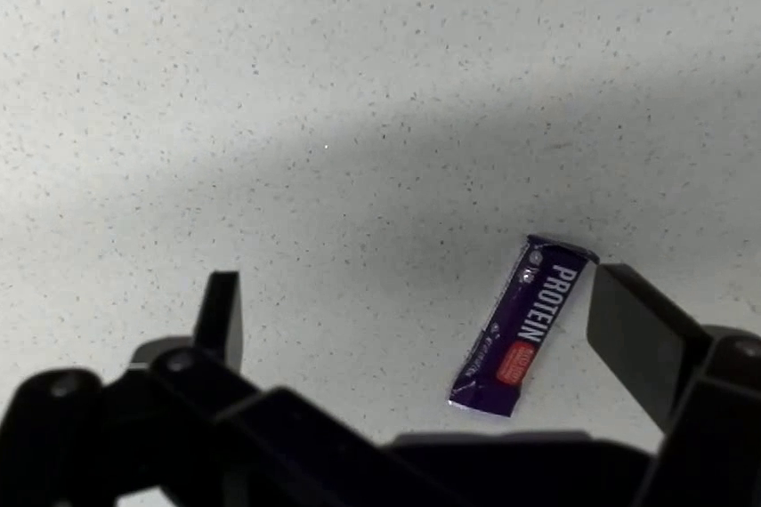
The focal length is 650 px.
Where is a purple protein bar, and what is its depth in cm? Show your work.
Location: (523, 328)
Opposite edges: (493, 313), (545, 340)
Size in pixels = √((545 - 493)² + (340 - 313)²) = 59 px
Real size ≈ 3.9 cm
Depth = focal length × real size / size in pixels = 650 × 3.9 / 59 = 43.0 cm
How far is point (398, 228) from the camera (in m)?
0.44
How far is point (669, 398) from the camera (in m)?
0.12
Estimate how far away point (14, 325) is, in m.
0.46
